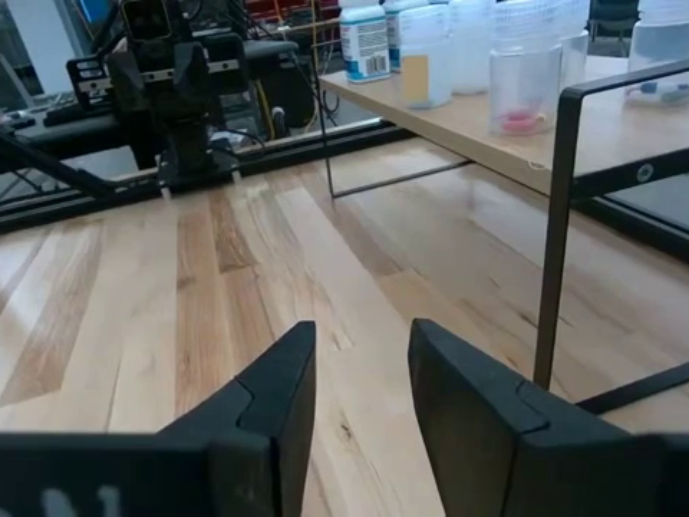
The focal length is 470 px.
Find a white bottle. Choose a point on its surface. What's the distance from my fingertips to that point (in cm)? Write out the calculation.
Where the fingertips would meet: pixel (363, 340), depth ≈ 10.9 cm
White bottle: pixel (363, 26), depth ≈ 43.1 cm
Forward = object depth - fingertip depth = 43.1 - 10.9 = 32.2 cm
Right of the fingertips ≈ 3.1 cm
Down from the fingertips ≈ -23.5 cm
Total distance = sqrt(forward^2 + right^2 + down^2) = sqrt(32.2^2 + 3.1^2 + (-23.5)^2) = 40.0 cm
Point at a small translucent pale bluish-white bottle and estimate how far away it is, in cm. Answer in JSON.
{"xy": [478, 48], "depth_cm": 33.4}
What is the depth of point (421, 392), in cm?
9.4
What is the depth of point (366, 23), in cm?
43.0
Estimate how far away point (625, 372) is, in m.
0.29
